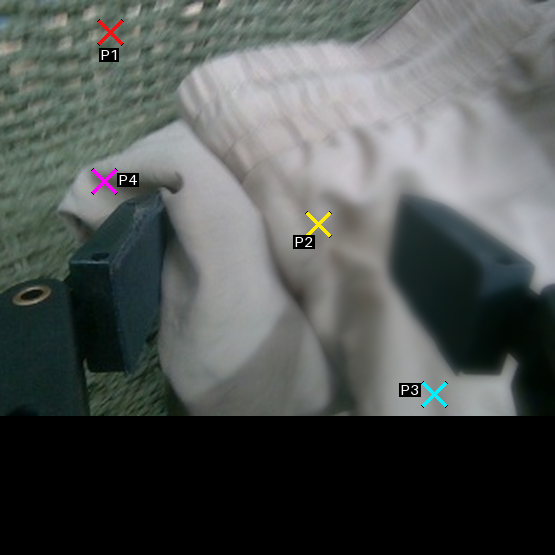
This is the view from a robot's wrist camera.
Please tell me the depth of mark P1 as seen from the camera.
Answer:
13.8 cm
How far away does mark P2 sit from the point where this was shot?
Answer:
11.8 cm
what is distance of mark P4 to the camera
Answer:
10.5 cm
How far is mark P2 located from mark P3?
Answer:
5.6 cm
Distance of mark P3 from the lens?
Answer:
10.5 cm
